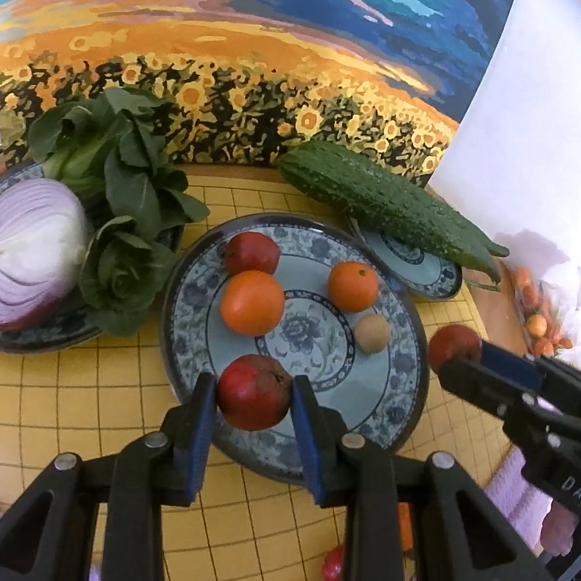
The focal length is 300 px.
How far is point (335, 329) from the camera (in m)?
0.190
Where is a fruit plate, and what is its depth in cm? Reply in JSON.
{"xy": [379, 392], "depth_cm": 17.5}
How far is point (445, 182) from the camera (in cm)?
35.5
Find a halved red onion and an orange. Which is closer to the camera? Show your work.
Halved red onion: at (31, 247), depth ≈ 11.4 cm
Orange: at (253, 301), depth ≈ 14.8 cm
Comparison: 11.4 < 14.8
Closer: halved red onion
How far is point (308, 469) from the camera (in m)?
0.081
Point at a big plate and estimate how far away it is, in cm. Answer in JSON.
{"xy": [69, 327], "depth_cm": 13.9}
